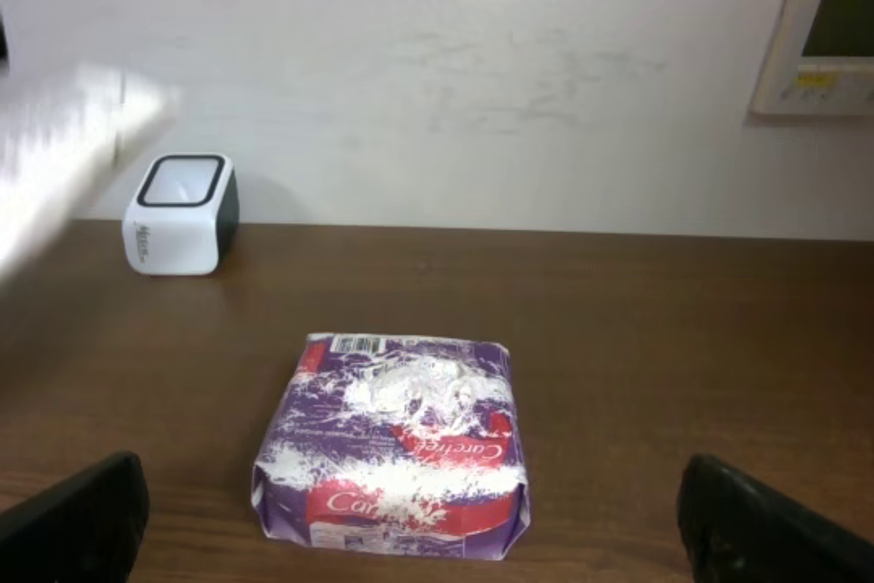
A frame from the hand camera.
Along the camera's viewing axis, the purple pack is 9.5 inches out.
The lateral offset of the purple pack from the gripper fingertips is 0.3 inches left.
